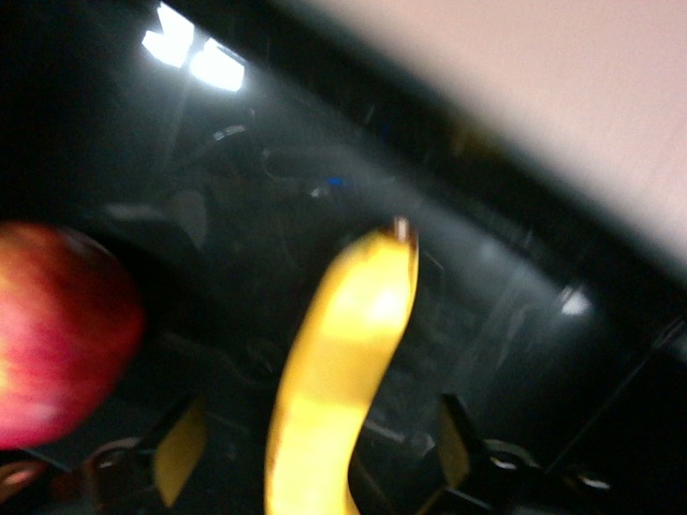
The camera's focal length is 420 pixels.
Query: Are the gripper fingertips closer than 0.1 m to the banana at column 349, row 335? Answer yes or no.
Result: Yes.
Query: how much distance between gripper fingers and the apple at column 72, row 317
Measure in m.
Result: 0.095 m.
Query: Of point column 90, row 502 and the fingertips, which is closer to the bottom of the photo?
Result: Point column 90, row 502.
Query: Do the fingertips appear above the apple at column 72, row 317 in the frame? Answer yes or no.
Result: No.
